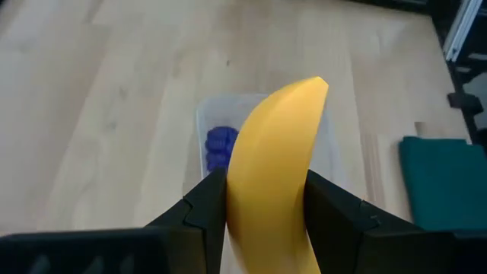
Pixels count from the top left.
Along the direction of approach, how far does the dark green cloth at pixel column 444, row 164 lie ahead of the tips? About 206 mm.
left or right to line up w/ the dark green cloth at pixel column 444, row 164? My answer: right.
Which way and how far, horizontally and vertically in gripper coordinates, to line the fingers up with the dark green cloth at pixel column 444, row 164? It's 260 mm to the right and 90 mm down in the gripper's frame.
